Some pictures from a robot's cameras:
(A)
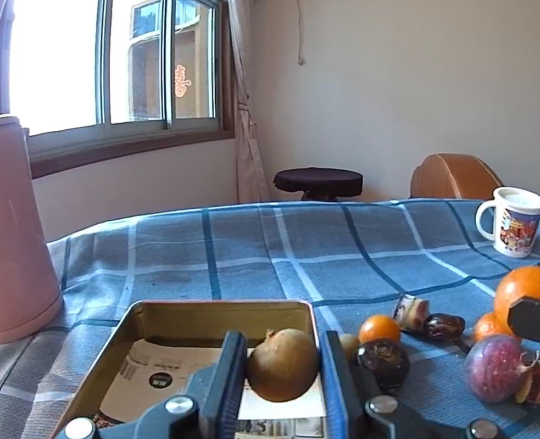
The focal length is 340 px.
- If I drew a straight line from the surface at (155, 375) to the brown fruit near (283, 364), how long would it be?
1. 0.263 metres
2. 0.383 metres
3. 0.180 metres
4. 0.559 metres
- 3
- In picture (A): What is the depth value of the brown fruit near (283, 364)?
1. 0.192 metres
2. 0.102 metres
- 2
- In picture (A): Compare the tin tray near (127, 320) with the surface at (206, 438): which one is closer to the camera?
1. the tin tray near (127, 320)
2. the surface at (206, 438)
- 2
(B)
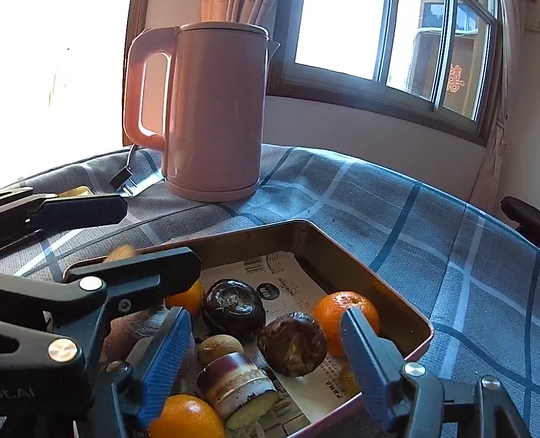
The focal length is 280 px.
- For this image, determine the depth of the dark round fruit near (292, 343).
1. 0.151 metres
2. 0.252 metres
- 1
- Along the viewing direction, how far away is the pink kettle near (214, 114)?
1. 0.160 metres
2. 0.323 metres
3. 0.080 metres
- 2
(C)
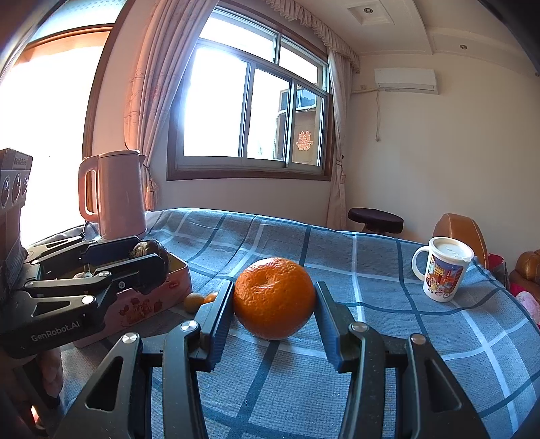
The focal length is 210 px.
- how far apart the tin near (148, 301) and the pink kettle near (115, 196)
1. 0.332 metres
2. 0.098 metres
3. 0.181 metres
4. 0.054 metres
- 1
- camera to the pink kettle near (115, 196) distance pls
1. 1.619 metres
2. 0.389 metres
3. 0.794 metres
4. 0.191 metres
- 2
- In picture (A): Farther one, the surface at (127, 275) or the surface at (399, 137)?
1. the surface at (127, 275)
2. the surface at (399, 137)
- 2
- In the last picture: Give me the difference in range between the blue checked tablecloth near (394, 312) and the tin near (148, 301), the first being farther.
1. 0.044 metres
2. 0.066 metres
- 1
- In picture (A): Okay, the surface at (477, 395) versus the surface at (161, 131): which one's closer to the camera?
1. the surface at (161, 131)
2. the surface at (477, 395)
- 2
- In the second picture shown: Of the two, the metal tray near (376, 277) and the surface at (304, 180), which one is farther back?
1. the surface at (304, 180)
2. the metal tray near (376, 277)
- 1
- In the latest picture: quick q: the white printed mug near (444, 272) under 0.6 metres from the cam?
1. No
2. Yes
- 2
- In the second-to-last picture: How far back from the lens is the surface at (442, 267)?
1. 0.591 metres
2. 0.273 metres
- 2
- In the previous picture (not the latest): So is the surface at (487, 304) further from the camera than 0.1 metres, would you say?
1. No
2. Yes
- 2
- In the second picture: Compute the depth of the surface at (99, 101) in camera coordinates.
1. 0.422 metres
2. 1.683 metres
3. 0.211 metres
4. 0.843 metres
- 4
